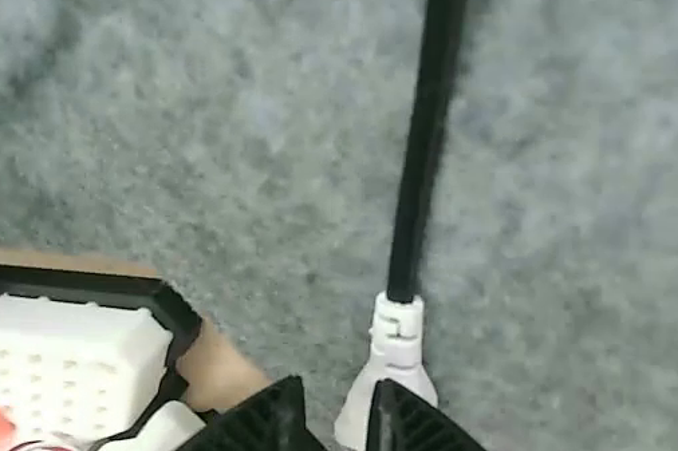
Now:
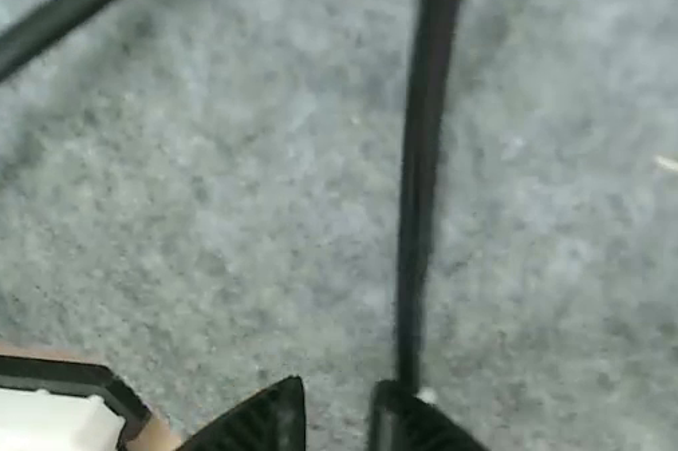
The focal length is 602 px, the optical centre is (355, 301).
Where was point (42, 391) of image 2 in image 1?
[91, 304]
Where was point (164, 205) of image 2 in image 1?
[204, 85]
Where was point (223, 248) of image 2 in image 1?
[267, 132]
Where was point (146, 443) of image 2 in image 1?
[197, 357]
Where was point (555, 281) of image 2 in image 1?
[638, 153]
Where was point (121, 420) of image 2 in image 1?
[169, 335]
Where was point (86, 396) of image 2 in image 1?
[134, 309]
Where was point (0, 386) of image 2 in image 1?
[52, 298]
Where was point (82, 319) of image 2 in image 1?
[128, 221]
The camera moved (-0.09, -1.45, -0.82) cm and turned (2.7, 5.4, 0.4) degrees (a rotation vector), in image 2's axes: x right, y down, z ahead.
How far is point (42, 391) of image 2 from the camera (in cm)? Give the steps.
Match in image 1: (91, 304)
Lens distortion: small
Corrected for the turn = (91, 304) rotated by (-2.7, -5.4, -0.4) degrees = (20, 335)
Parallax in y = 335 - 391 = -56 px
Pixels from centre = 335 - 301 = 34 px
Depth = (focal length * move down - pixels from centre * move ahead) / parallax = (602 * (-1.45) - 34 * (-0.82)) / (-56) = (-872.9 - (-27.88)) / (-56) = -845.02 / (-56) = 15.1 cm
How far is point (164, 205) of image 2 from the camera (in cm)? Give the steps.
Match in image 1: (204, 85)
Lens distortion: small
Corrected for the turn = (204, 85) rotated by (-2.7, -5.4, -0.4) degrees = (144, 112)
Parallax in y = 112 - 205 = -93 px
Pixels from centre = 112 - 301 = -189 px
Depth = (focal length * move down - pixels from centre * move ahead) / parallax = (602 * (-1.45) - (-189) * (-0.82)) / (-93) = (-872.9 - 154.98) / (-93) = -1027.88 / (-93) = 11.1 cm
